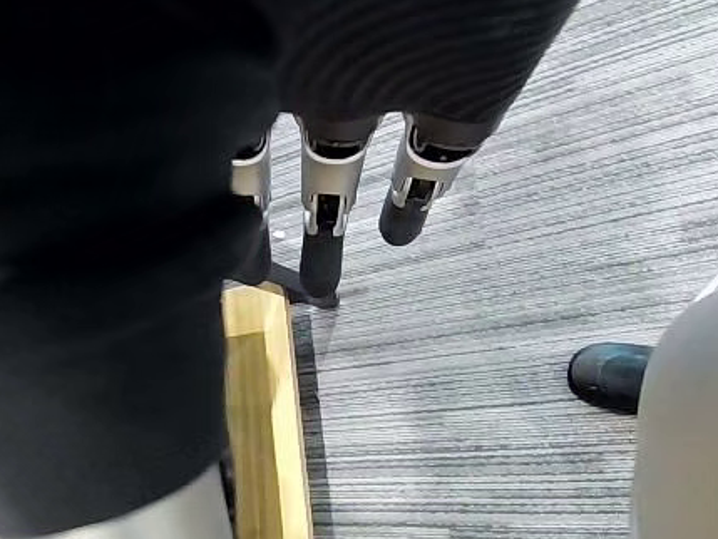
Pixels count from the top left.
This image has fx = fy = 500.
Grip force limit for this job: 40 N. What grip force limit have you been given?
40 N
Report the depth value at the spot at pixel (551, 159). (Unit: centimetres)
Approx. 58cm.
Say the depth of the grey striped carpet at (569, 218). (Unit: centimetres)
Approx. 56cm.
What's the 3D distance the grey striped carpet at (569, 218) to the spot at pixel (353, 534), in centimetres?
Approx. 42cm.
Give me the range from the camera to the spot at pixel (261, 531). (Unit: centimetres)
Approx. 51cm.
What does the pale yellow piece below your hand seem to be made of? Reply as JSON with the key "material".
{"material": "wood"}
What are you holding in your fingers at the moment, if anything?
Nothing that can be seen
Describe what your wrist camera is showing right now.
A dark robotic hand with silver-jointed fingers hangs over a grey striped floor, with a pale yellow wooden-looking piece beneath it and a dark rounded object beside a white shape on the right.
